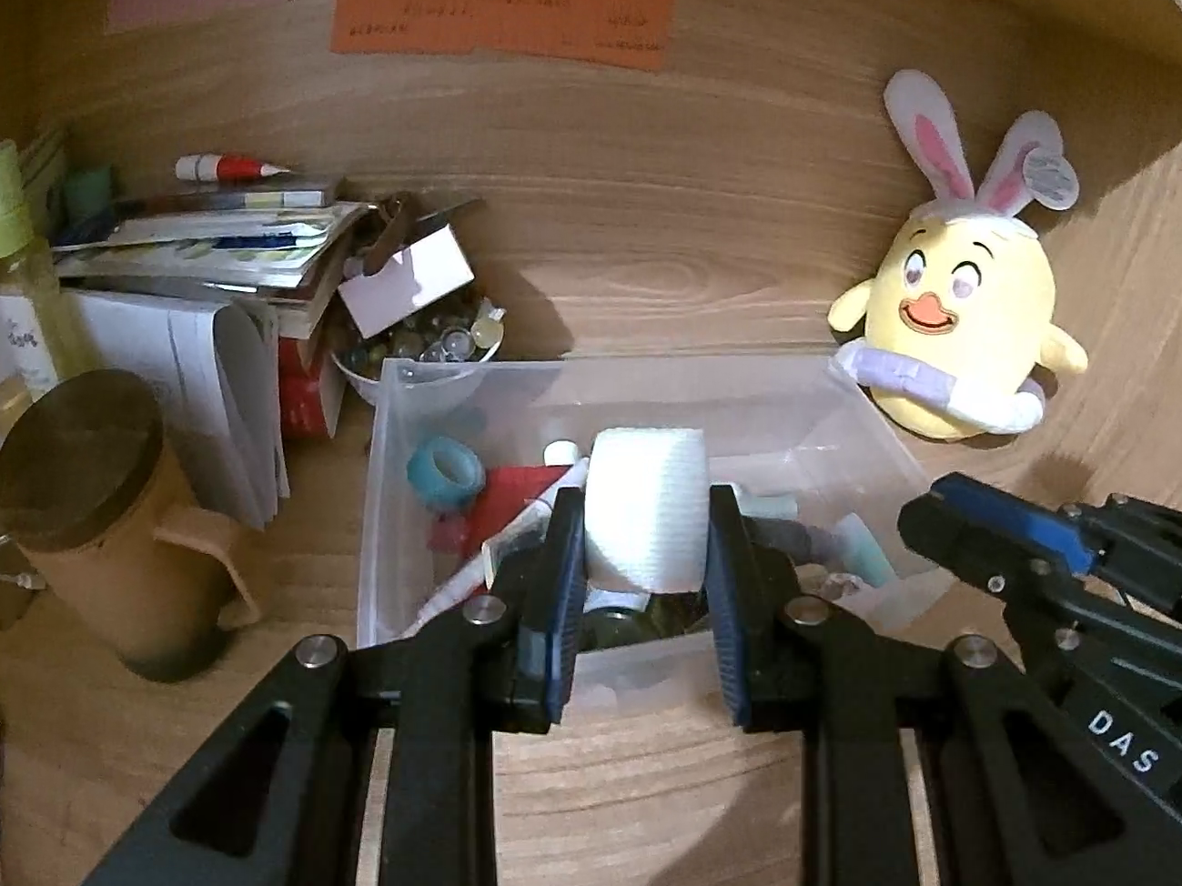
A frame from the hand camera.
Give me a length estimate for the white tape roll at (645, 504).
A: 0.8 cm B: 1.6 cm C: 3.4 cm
C
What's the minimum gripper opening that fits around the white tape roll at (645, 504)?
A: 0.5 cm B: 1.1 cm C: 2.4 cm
C
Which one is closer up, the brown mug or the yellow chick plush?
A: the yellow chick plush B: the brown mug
B
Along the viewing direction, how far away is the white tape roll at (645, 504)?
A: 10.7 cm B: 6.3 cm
A
